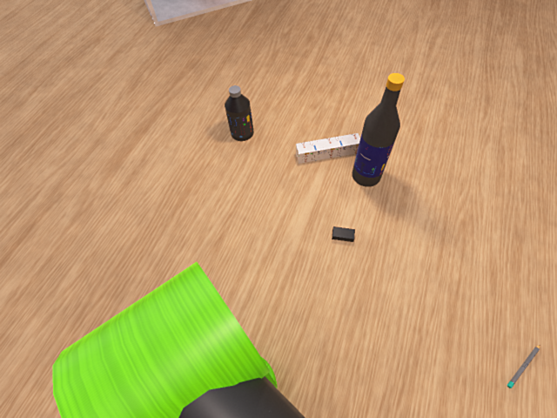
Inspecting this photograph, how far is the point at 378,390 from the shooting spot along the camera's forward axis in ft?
2.079

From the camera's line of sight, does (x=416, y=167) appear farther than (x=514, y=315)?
Yes

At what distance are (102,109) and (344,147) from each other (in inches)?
29.84

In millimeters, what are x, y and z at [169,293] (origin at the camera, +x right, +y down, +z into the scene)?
(-68, 52, 210)

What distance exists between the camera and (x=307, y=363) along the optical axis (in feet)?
2.171

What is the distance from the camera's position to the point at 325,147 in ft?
2.921

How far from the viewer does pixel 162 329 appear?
192 mm

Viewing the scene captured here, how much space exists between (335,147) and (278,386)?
576 millimetres

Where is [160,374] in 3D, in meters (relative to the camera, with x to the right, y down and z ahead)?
(-0.064, 0.089, 0.183)

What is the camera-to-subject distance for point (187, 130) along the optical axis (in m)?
0.998

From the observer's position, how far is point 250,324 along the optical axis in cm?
70.4

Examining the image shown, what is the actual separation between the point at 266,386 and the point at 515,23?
1522 mm

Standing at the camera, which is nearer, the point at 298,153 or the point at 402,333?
the point at 402,333

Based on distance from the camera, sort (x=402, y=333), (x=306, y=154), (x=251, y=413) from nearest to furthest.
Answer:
(x=251, y=413) → (x=402, y=333) → (x=306, y=154)

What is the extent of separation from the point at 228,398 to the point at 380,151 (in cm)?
65.8

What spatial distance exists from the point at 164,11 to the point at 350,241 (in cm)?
115.8

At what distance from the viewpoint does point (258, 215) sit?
2.751 feet

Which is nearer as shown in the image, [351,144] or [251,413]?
[251,413]

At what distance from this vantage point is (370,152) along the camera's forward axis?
0.764m

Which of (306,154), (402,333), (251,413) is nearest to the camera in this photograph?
(251,413)

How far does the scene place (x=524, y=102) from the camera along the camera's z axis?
3.300 feet

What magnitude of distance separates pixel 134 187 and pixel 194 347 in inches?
31.28

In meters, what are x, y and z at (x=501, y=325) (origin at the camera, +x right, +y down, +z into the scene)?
(0.452, 0.235, 0.685)
